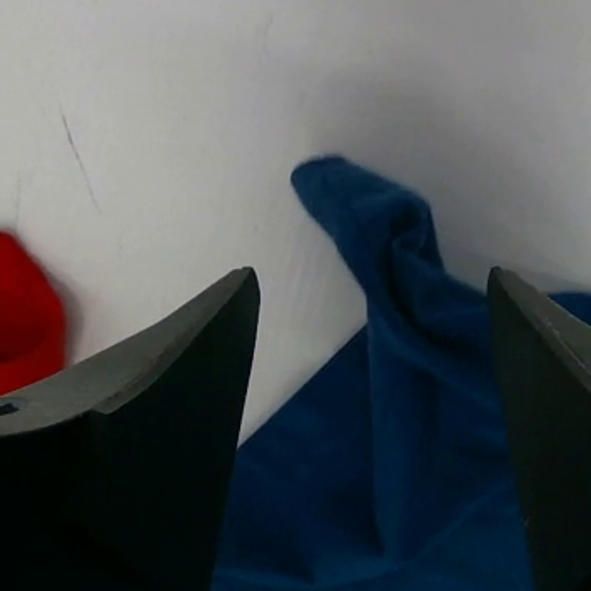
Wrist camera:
(1) Is the separation between the blue cloth located at <371, 488> and the tool tip below 2 inches?
Solution: nope
